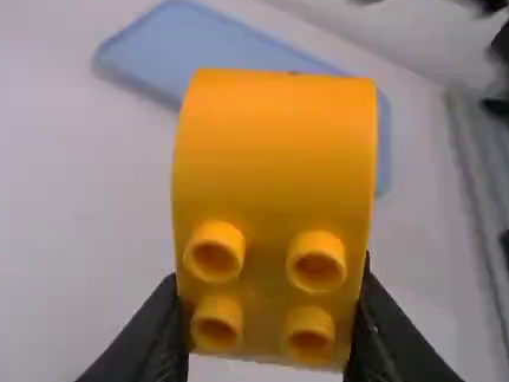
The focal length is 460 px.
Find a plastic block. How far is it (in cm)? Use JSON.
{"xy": [274, 148], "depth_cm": 7.5}
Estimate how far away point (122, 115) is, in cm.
49.1
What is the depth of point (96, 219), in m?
0.377
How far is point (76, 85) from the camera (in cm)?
50.0
